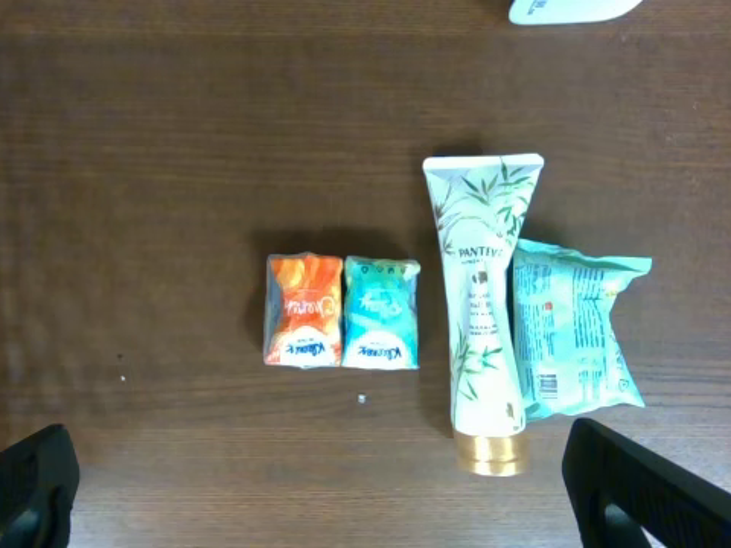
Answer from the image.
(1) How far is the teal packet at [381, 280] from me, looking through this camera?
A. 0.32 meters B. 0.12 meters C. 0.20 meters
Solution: A
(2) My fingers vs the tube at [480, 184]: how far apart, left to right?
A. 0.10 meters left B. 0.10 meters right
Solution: B
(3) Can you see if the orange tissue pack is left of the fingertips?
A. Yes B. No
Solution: A
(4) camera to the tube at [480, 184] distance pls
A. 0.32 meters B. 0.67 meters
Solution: A
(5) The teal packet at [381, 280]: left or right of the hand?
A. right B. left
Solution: A
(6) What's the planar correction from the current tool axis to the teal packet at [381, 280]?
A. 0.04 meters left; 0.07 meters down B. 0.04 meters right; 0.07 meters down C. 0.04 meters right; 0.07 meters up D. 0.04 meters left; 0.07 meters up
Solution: B
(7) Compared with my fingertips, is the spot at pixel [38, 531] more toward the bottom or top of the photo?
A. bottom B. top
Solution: A
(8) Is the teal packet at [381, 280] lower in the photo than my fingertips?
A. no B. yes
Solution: A
